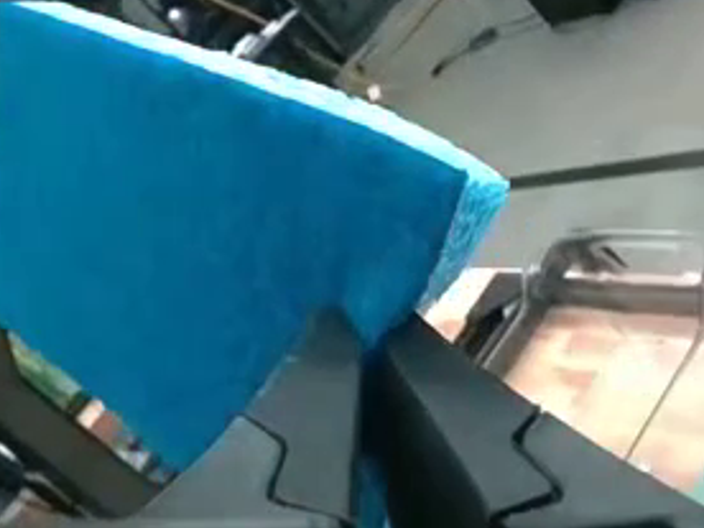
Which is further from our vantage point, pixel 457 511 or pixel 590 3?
pixel 590 3

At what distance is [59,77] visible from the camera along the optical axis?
13.4cm

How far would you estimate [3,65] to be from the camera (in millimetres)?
143

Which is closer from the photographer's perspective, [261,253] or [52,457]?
[261,253]

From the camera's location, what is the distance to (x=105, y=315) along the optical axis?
135mm

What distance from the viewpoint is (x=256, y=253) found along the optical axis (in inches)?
4.49

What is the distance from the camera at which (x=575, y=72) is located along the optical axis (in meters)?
3.308

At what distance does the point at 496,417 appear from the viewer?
0.075 meters

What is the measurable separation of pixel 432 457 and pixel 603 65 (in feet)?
10.856

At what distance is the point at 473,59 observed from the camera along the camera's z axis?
4284 mm

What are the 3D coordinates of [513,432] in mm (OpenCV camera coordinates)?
(14, 14, 73)

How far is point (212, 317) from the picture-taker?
12.1 centimetres

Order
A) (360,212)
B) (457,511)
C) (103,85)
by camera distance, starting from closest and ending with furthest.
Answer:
1. (457,511)
2. (360,212)
3. (103,85)

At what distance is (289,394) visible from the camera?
0.260ft

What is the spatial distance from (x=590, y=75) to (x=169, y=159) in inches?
128.67

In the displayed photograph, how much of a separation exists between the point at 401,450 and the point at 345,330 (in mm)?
16

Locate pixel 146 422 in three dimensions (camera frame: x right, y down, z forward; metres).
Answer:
(-0.033, 0.025, 0.132)

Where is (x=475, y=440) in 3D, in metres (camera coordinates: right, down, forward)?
(0.010, 0.015, 0.071)

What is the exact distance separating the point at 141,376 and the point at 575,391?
59.0 centimetres

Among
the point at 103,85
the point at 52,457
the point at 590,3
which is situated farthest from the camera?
the point at 590,3

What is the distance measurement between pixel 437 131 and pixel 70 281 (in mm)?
3893

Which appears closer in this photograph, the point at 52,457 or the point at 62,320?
the point at 62,320

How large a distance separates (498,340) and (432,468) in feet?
2.317
